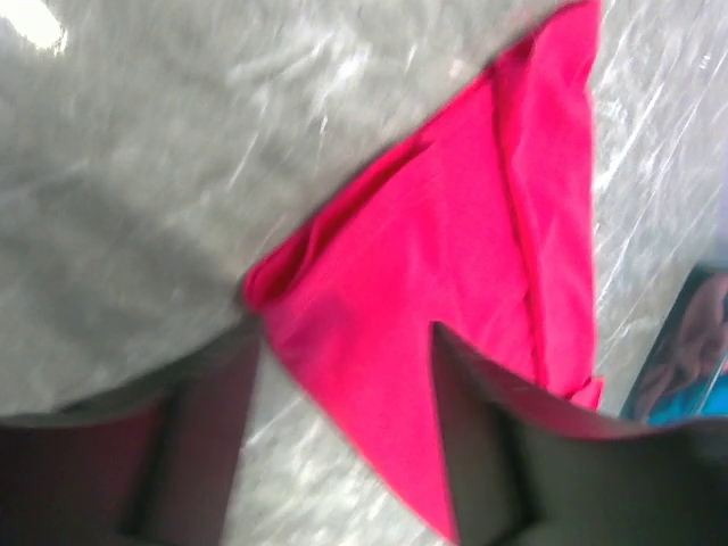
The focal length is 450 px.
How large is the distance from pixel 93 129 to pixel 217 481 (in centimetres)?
9.7

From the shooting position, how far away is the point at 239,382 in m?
0.118

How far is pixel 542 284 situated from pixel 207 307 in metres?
0.235

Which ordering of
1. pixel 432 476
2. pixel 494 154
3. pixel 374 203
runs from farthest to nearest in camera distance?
1. pixel 432 476
2. pixel 494 154
3. pixel 374 203

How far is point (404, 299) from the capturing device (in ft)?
0.726

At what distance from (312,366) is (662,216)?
0.459 m

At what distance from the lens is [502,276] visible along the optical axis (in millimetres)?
279

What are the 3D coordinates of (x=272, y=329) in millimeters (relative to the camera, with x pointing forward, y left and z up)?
(176, 35, -21)

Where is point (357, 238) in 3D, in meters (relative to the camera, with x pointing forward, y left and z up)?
(0.185, 0.002, 0.016)

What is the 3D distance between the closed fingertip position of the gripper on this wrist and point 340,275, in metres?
0.039

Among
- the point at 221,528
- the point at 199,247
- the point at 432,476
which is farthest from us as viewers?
the point at 432,476

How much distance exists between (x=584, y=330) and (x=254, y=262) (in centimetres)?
35.2

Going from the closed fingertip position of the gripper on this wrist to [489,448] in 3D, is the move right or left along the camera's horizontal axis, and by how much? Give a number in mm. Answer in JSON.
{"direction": "right", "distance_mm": 27}

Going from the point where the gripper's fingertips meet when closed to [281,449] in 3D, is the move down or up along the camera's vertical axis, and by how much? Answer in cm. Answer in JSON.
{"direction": "down", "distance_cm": 6.4}

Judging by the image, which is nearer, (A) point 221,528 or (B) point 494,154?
(A) point 221,528

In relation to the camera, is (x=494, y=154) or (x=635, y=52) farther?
(x=635, y=52)

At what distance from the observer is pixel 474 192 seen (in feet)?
0.767

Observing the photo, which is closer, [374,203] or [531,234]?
[374,203]

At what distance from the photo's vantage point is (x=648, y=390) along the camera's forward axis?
2.152 feet

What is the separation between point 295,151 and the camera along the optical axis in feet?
0.528

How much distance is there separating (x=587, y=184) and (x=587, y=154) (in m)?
0.025

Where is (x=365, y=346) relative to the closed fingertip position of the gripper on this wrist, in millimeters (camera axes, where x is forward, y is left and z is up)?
(66, -7, -16)

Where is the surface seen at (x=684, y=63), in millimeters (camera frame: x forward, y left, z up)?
(376, -275, 182)

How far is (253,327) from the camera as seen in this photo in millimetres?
135

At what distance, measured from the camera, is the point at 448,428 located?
11.0 cm

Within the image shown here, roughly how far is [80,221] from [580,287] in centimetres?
35.9

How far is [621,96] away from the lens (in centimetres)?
31.9
